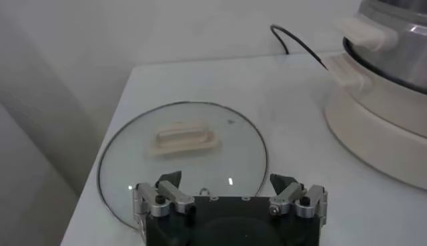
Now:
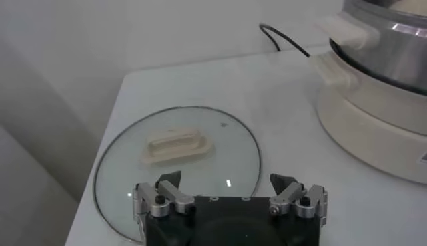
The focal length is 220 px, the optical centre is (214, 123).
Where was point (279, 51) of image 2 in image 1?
[288, 54]
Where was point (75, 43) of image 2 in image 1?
[86, 33]
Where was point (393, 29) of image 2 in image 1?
[412, 31]
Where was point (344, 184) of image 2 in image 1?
[351, 187]
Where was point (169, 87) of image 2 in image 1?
[177, 82]
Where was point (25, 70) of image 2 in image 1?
[35, 57]
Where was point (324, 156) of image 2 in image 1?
[331, 158]
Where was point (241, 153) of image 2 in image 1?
[248, 150]
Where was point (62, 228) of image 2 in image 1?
[60, 218]
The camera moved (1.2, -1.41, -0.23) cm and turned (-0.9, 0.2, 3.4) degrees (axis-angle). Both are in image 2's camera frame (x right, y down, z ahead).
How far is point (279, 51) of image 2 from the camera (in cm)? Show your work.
Match in image 1: (288, 54)
Lens distortion: small
Without the rotation = (288, 54) rotated by (0.9, -0.2, -3.4) degrees = (283, 46)
Parallax in y = 46 - 51 = -5 px, too small to triangulate
Depth by eye: about 65.9 cm
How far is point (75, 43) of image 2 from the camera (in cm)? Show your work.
Match in image 1: (86, 33)
Lens distortion: small
Without the rotation = (86, 33) rotated by (0.9, -0.2, -3.4) degrees = (79, 37)
Parallax in y = 37 - 43 = -6 px, too small to triangulate
Depth by eye: about 54.5 cm
